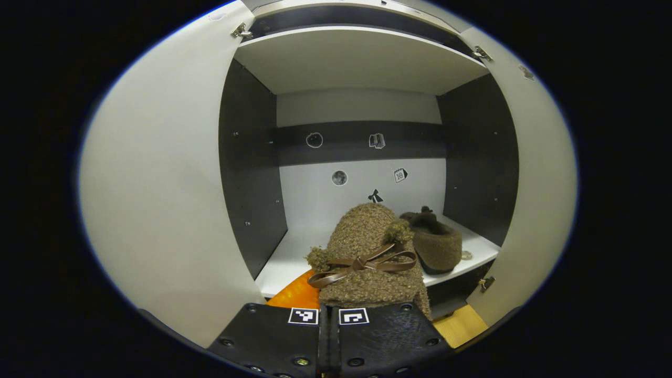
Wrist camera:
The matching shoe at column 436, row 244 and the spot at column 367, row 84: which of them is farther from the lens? the spot at column 367, row 84
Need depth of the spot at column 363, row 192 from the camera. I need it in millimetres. about 456 millimetres
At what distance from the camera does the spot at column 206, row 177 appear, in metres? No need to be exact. about 0.13 metres
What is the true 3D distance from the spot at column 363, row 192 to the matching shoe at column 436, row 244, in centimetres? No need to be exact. about 27 centimetres
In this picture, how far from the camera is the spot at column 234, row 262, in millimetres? about 163 millimetres
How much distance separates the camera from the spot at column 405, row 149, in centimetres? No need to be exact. about 43 centimetres
